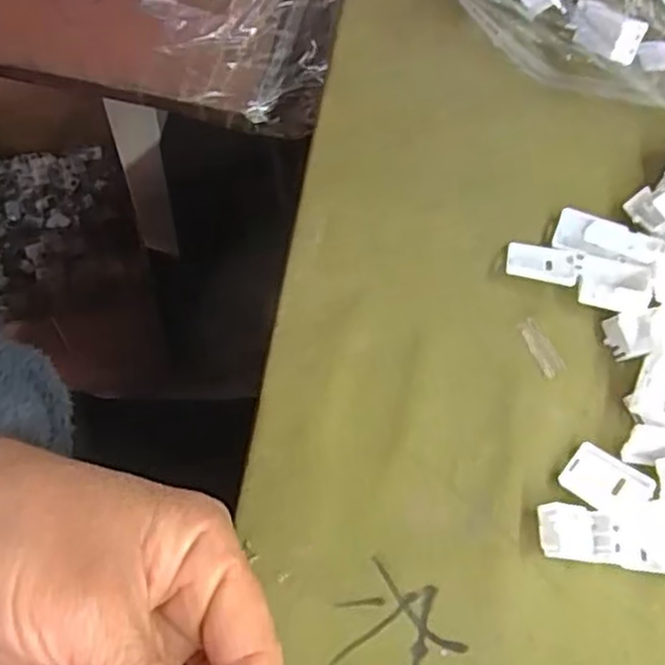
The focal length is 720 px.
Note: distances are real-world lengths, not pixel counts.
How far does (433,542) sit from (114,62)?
0.901 feet

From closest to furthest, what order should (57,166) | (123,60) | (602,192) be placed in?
1. (602,192)
2. (123,60)
3. (57,166)

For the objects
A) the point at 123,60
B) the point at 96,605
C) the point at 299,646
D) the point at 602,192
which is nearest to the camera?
the point at 96,605

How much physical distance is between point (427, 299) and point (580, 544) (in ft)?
0.339

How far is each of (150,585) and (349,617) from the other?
83 millimetres

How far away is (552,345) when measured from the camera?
30.3 centimetres

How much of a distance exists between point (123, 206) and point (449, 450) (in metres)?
0.802

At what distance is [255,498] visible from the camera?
27.4cm

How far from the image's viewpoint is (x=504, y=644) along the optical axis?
0.273 meters

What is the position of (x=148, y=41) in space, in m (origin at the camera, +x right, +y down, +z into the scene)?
(-0.099, -0.156, 0.358)

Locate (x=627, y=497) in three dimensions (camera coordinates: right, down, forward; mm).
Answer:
(104, 56, 280)

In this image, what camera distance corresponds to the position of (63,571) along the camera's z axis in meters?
0.198

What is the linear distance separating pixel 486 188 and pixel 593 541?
14.7 centimetres

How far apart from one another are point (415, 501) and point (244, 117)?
0.209 m

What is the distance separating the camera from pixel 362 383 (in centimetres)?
29.2

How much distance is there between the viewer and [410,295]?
1.005 feet

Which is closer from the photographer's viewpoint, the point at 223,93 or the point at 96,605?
the point at 96,605

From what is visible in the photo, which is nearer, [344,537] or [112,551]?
[112,551]

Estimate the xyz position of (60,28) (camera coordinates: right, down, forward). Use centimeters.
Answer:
(-14.8, -16.4, 35.8)

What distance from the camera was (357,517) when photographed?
278 millimetres

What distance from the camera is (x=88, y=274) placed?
88.9 cm

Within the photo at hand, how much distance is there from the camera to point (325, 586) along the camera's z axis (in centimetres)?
27.1
